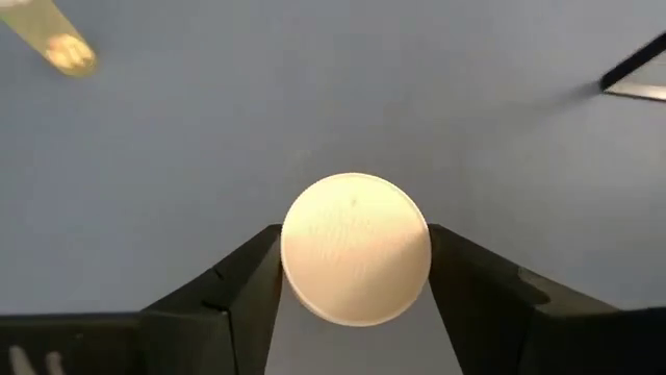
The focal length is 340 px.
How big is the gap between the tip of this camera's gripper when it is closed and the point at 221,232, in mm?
97

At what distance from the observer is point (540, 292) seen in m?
0.066

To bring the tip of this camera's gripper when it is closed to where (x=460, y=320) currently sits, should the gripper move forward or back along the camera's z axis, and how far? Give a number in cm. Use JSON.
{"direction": "back", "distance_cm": 2.4}

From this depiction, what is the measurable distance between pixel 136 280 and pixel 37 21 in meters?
0.138

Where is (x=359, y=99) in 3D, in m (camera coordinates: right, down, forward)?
(0.018, -0.054, 0.211)

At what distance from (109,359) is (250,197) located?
0.502 ft

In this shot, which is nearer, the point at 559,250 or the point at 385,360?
the point at 385,360

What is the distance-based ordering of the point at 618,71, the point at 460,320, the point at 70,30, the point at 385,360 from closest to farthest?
the point at 460,320
the point at 385,360
the point at 70,30
the point at 618,71

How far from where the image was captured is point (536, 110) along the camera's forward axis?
0.218 metres

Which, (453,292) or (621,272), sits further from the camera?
(621,272)

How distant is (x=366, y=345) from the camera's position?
0.166 metres

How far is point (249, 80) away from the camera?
20.9 centimetres

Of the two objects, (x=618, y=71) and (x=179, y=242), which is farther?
(x=618, y=71)

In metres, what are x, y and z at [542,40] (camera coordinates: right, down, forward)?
(0.149, -0.103, 0.237)

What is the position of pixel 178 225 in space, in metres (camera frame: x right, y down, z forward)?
(-0.080, 0.020, 0.178)

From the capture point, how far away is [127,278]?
16.8cm

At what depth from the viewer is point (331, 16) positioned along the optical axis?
0.755 ft

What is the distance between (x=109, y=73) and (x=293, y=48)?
0.371 feet

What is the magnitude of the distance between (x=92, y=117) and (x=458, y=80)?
22.4 centimetres

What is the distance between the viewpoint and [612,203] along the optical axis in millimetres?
200

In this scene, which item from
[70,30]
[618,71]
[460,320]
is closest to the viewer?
[460,320]

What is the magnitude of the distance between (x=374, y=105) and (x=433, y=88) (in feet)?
0.138

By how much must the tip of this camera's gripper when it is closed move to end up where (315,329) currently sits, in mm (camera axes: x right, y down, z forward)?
(-18, 51, 57)

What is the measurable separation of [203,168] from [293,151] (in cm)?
5.1

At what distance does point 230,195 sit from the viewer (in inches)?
7.29

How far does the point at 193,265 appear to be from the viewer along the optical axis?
17.2 centimetres

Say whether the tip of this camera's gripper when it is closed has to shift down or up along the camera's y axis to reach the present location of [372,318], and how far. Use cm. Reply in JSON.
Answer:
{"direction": "down", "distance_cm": 1.9}
